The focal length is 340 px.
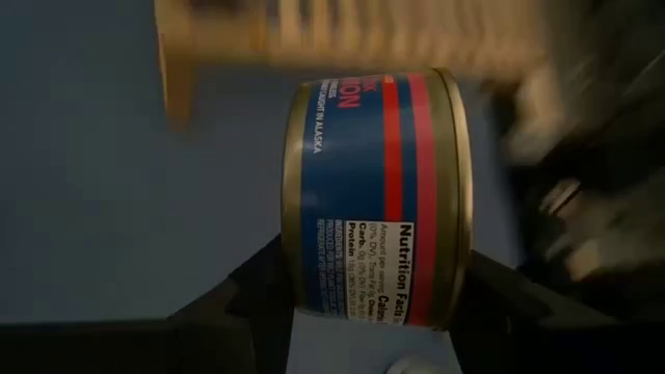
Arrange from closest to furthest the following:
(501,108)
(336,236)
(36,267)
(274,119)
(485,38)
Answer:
1. (336,236)
2. (36,267)
3. (485,38)
4. (274,119)
5. (501,108)

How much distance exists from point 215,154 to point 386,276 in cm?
34.5

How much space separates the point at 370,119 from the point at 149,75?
373 mm

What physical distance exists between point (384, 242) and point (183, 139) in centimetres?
35.2

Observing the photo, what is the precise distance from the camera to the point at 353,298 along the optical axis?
0.084 meters

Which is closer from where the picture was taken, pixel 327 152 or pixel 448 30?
pixel 327 152

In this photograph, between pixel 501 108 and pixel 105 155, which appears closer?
pixel 105 155

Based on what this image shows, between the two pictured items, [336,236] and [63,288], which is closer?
[336,236]

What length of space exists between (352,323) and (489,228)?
0.285m

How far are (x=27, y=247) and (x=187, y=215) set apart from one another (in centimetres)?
13.5

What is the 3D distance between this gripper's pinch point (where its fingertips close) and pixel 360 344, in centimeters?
35.7

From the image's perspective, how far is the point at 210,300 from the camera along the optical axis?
0.208ft

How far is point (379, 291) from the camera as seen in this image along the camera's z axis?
3.18 inches

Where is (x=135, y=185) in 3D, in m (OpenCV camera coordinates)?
(-0.204, -0.005, 0.343)

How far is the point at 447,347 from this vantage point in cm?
47.6

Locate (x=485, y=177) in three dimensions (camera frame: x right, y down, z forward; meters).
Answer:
(0.254, -0.022, 0.564)

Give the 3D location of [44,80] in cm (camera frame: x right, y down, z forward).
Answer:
(-28.3, -10.6, 32.4)

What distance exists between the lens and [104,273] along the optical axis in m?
0.320

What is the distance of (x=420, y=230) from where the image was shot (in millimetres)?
74

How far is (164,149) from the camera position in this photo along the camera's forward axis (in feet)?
1.184

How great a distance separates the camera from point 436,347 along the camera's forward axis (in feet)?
1.538

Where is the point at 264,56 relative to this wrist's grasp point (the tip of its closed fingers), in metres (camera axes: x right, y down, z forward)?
(-0.063, -0.119, 0.143)

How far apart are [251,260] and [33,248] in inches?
13.15

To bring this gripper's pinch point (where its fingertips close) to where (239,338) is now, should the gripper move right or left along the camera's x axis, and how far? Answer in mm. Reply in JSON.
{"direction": "left", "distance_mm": 26}

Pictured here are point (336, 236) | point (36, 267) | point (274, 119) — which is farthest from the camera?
point (274, 119)

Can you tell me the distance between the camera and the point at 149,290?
33.4 cm

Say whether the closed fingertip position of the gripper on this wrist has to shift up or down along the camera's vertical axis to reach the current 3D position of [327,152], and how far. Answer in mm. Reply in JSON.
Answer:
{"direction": "up", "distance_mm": 28}
